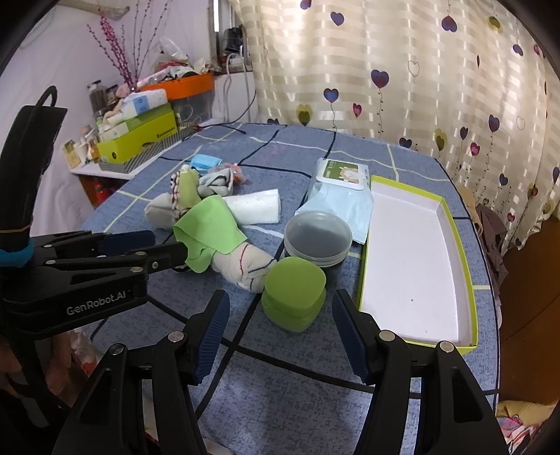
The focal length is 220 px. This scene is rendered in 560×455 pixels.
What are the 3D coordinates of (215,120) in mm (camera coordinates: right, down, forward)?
(-270, -495, 781)

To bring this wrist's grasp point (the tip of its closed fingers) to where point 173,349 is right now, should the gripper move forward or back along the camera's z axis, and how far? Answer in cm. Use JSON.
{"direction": "back", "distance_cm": 6.4}

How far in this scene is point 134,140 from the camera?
1.663ft

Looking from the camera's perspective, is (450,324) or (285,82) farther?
(285,82)

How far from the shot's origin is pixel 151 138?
22.36 inches

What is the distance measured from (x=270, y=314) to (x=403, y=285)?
0.167m

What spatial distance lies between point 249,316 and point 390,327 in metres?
0.152

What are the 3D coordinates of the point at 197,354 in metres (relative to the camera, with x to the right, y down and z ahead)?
(-0.030, 0.043, 0.068)

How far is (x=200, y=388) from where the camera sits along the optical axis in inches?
6.15

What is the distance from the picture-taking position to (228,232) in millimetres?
232

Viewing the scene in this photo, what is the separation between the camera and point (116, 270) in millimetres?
85

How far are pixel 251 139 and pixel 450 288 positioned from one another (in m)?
0.564

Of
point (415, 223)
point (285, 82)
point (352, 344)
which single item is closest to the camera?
point (352, 344)

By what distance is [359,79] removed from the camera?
50.9cm

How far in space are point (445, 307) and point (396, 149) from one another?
0.491 m

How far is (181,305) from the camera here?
22.0cm

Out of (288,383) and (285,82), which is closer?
(288,383)

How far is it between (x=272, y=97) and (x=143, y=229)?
1.867 ft

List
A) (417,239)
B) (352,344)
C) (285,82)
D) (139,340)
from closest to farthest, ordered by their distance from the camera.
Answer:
(352,344) < (139,340) < (417,239) < (285,82)

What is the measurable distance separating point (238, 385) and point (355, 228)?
0.213m

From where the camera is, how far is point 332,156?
0.464 m

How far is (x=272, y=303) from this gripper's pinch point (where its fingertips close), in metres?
0.049

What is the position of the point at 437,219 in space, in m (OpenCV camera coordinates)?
(0.290, -0.033, 0.316)

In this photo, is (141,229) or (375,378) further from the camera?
(141,229)

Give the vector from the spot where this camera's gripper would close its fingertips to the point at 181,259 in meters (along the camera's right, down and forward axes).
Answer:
(-0.076, -0.020, 0.024)

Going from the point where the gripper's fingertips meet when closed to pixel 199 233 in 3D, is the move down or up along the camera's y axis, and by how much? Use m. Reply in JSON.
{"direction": "up", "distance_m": 0.042}

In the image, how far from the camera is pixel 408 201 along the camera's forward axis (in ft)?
1.126
